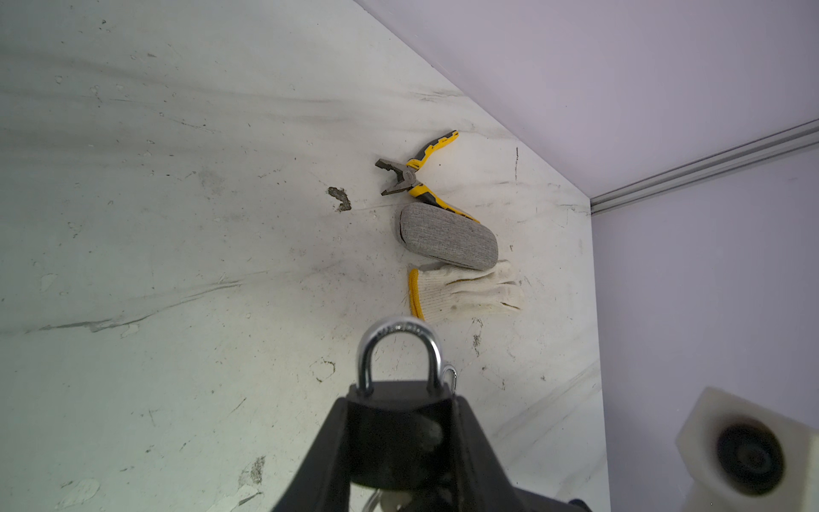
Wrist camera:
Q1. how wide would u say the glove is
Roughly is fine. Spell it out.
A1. six centimetres

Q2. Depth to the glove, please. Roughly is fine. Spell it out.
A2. thirty-seven centimetres

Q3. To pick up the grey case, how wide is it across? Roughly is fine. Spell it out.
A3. six centimetres

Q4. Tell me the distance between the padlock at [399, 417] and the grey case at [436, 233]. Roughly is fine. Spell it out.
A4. twenty-seven centimetres

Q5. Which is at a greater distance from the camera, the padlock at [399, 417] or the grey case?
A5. the grey case

